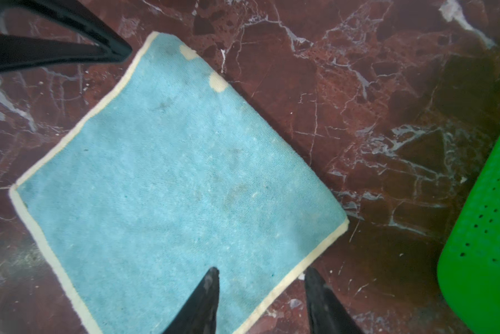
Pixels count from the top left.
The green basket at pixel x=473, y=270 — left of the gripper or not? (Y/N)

N

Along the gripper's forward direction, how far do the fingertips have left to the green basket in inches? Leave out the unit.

0.7

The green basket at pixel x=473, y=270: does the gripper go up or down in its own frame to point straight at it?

down

